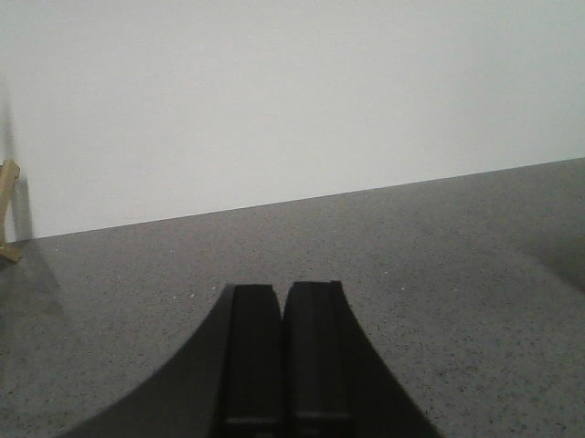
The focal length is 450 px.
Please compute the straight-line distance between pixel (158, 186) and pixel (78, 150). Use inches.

4.9in.

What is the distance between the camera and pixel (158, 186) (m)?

0.683m.

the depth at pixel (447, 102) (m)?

0.669m.

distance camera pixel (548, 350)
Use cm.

30.2cm.

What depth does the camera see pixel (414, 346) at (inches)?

12.8in.

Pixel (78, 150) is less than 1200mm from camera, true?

Yes.

